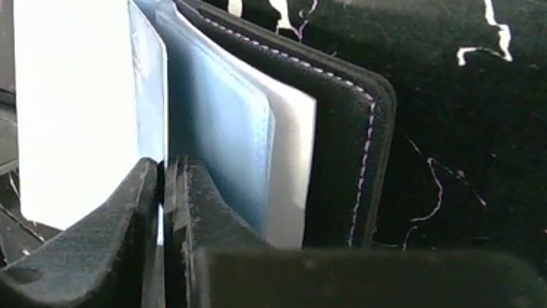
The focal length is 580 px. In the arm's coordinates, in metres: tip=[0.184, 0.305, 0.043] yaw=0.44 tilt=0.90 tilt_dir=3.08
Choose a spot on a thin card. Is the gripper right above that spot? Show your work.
Thin card: pixel (147, 82)
Going straight down, the gripper lands at: (164, 167)
Error right in the image ≈ -0.027 m
Error up in the image ≈ 0.009 m
Image right, in the arm's axes = (cos(yaw), sin(yaw)) = (cos(0.44), sin(0.44)) = (0.905, 0.426)
Image up, in the arm's axes = (-sin(yaw), cos(yaw)) = (-0.426, 0.905)
Move = error right × image right + error up × image up = -0.027 × (0.905, 0.426) + 0.009 × (-0.426, 0.905) = (-0.028, -0.003) m
Goal = tip + move = (0.184, 0.305) + (-0.028, -0.003) = (0.156, 0.302) m
Length of the move = √((-0.028)² + (-0.003)²) = 0.028 m
Lined up (within 0.02 m)? 0.028 ≥ 0.02, so no
